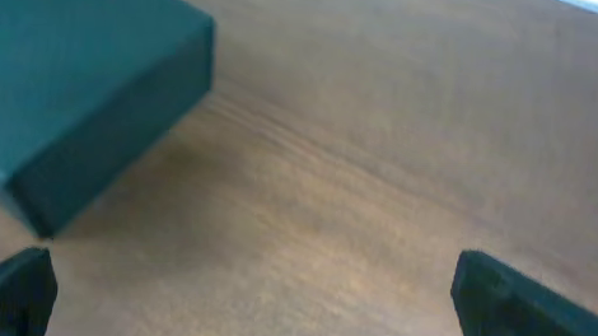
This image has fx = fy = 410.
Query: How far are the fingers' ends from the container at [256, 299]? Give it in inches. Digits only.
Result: 7.5
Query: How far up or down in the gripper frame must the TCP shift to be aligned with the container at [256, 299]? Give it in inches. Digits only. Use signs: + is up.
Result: -5.7
